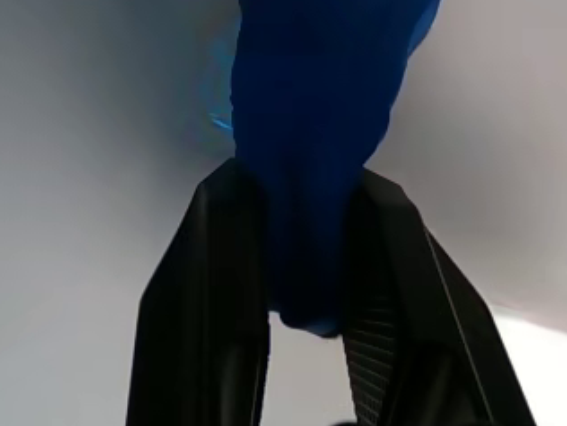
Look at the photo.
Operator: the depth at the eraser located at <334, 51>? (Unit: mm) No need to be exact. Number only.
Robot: 117
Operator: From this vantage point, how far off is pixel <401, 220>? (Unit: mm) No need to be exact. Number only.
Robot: 109
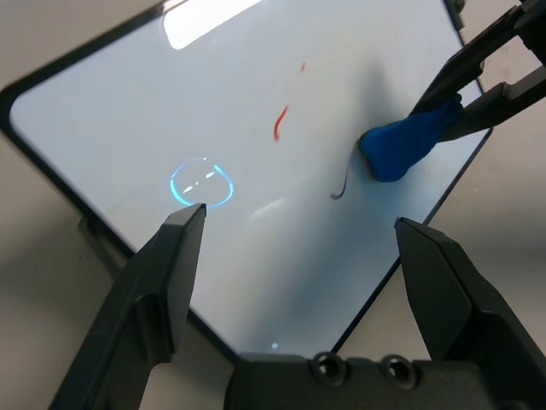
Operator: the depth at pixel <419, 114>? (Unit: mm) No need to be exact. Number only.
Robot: 228
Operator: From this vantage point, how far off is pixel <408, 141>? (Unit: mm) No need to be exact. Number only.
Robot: 232
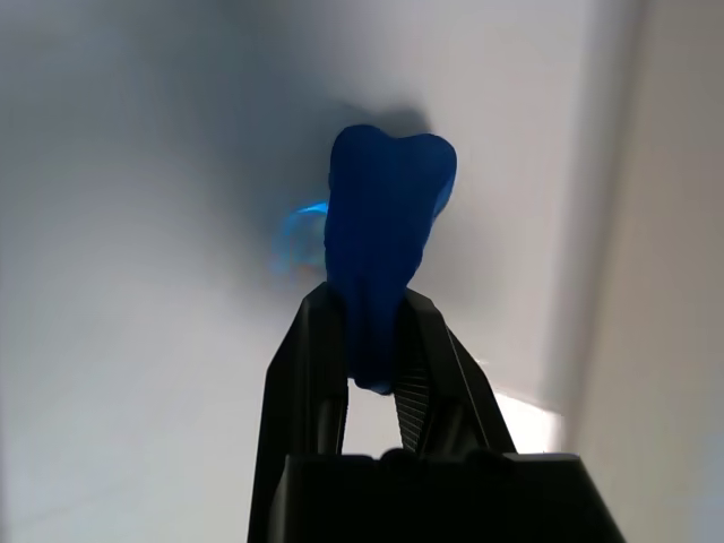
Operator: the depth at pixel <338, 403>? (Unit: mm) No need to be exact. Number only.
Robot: 87
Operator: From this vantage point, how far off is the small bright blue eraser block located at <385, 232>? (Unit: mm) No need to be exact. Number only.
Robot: 120
